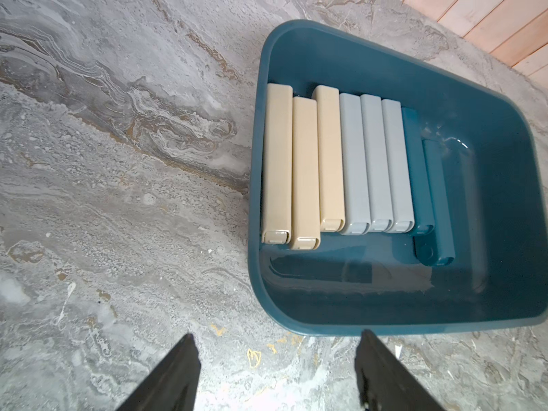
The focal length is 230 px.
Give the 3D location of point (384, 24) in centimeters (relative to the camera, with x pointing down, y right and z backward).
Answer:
(-24.7, 16.2, -33.6)

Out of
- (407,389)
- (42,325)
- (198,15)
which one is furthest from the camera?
(198,15)

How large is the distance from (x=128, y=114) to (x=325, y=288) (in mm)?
249

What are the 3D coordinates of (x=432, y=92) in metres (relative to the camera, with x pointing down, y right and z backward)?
(-0.115, 0.174, -0.250)

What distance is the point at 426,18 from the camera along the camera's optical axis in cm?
36.2

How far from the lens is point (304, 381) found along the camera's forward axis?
22.2 centimetres

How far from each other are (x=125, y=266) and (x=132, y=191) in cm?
6.2

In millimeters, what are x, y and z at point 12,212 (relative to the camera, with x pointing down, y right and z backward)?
(5, -203, -183)

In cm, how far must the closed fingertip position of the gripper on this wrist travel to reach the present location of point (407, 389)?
4.7

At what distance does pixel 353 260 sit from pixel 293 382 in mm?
128

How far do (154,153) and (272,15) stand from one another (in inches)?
8.40

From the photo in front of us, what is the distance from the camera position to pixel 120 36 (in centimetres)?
22.9

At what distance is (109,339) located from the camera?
186mm

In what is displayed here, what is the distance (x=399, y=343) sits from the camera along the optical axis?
0.843 ft

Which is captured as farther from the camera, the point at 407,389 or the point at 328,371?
the point at 328,371

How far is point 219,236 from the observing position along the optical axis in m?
0.22

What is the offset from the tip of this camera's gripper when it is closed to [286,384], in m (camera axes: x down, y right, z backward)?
(0.107, 0.009, -0.122)

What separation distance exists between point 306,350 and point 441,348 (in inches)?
6.98

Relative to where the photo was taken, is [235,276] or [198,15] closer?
[235,276]

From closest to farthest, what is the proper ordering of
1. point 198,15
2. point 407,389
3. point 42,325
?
point 407,389, point 42,325, point 198,15

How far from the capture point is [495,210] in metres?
0.29

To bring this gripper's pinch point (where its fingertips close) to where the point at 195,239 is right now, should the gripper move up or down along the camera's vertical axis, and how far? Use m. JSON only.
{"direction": "up", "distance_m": 0.022}

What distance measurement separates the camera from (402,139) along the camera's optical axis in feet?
0.82

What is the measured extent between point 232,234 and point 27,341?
0.544ft

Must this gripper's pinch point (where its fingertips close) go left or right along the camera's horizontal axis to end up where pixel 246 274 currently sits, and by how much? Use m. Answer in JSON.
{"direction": "left", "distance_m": 0.029}

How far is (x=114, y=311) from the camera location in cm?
19.0

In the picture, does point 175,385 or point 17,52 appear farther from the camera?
point 17,52
